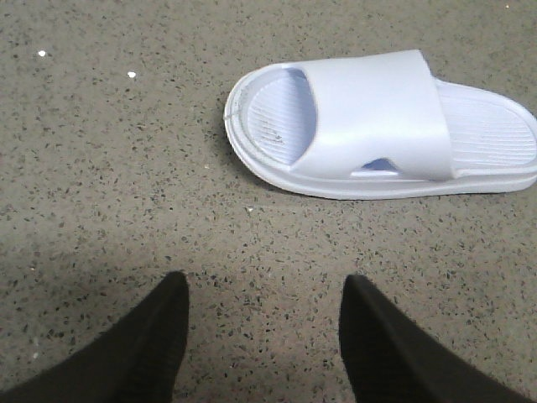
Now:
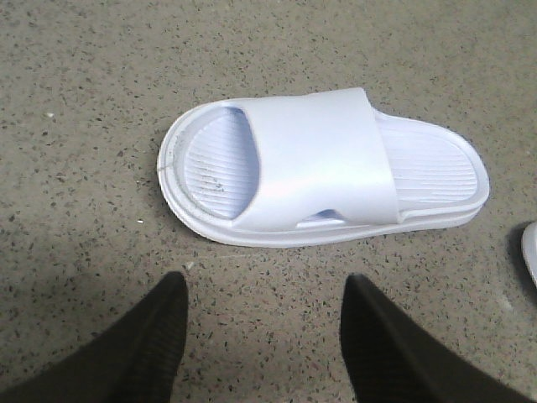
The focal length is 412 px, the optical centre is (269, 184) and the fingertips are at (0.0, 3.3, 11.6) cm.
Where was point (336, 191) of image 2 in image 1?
[390, 140]
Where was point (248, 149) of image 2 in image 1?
[305, 108]
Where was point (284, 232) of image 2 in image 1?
[339, 180]
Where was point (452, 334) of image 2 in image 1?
[508, 294]
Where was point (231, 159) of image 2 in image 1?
[289, 116]
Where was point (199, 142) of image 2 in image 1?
[260, 98]
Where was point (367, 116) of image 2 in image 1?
[423, 75]
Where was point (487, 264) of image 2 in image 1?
out of view
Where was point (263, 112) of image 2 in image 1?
[320, 70]
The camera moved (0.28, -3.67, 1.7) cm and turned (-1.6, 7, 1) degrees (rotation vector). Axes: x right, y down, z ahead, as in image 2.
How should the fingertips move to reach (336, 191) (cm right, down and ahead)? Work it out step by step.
Match in image 1: (390, 140)
Lens distortion: small
Without the rotation = (390, 140) rotated by (1.6, -7, -1) degrees = (336, 128)
Disparity in y = 128 − 191 = -63 px
Pixels from centre = 128 − 184 = -56 px
Depth = (focal length × move down − pixels from centre × move ahead) ÷ disparity = (412 × (-3.67) − (-56) × 1.7) ÷ (-63) = (-1512.04 − (-95.2)) ÷ (-63) = -1416.84 ÷ (-63) = 22.5 cm
Right of the camera = (x − centre x) × depth ÷ focal length = (336 − 269) × 22.5 ÷ 412 = 3.7 cm
Down from the camera = (y − centre y) × depth ÷ focal length = (191 − 184) × 22.5 ÷ 412 = 0.4 cm
From the fingertips = (right, down, depth) − fingertips = (3.7, 0.4, 22.5) − (0.0, 3.3, 11.6) = (3.7, -2.9, 10.9) cm
If I closed now, would that point be between the fingertips? no
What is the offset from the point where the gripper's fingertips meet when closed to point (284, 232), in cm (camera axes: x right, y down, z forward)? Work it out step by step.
Match in image 1: (339, 180)
Lens distortion: small
Without the rotation = (339, 180) rotated by (1.6, -7, -1) degrees = (288, 168)
Disparity in y = 168 − 232 = -64 px
Pixels from centre = 168 − 184 = -16 px
Depth = (focal length × move down − pixels from centre × move ahead) ÷ disparity = (412 × (-3.67) − (-16) × 1.7) ÷ (-64) = (-1512.04 − (-27.2)) ÷ (-64) = -1484.84 ÷ (-64) = 23.2 cm
Right of the camera = (x − centre x) × depth ÷ focal length = (284 − 269) × 23.2 ÷ 412 = 0.8 cm
Down from the camera = (y − centre y) × depth ÷ focal length = (232 − 184) × 23.2 ÷ 412 = 2.7 cm
From the fingertips = (right, down, depth) − fingertips = (0.8, 2.7, 23.2) − (0.0, 3.3, 11.6) = (0.8, -0.6, 11.6) cm
If I closed now, would that point be between the fingertips? no
